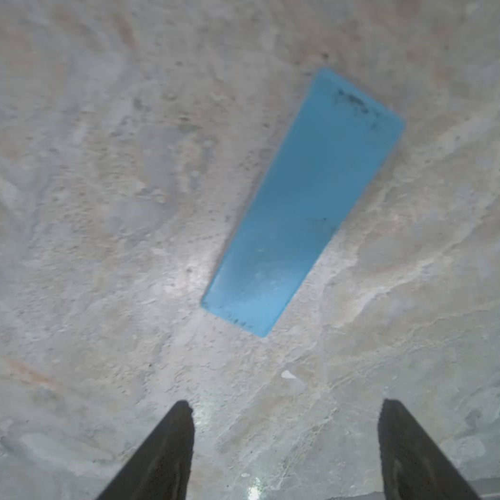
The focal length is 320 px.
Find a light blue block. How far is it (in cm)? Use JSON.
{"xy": [343, 135], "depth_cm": 9.3}
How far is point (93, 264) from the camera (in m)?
0.13
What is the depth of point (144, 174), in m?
0.12
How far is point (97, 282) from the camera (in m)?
0.14
